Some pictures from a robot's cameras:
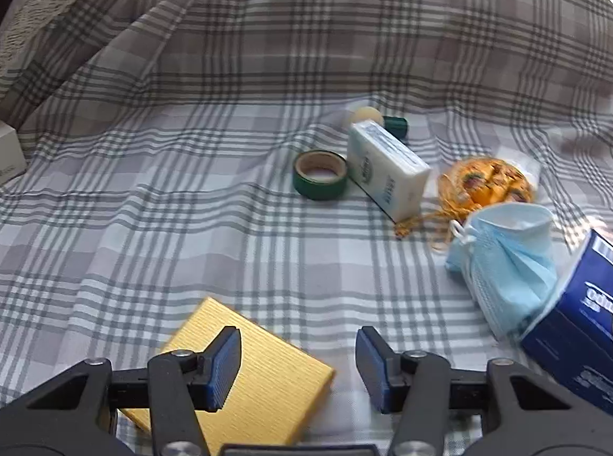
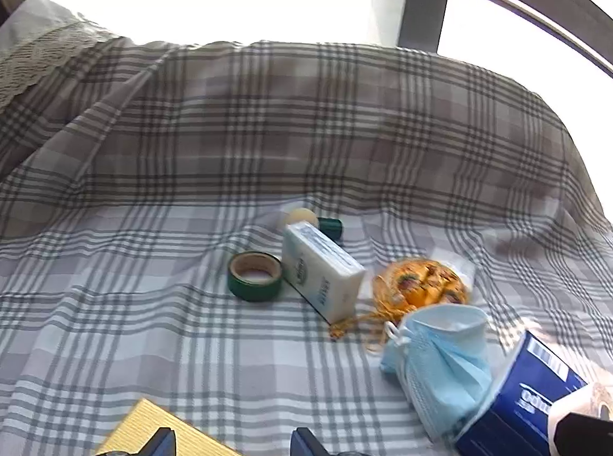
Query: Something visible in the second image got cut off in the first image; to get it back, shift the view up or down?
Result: up
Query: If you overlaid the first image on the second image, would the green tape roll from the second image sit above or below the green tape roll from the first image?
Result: below
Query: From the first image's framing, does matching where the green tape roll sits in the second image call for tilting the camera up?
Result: yes
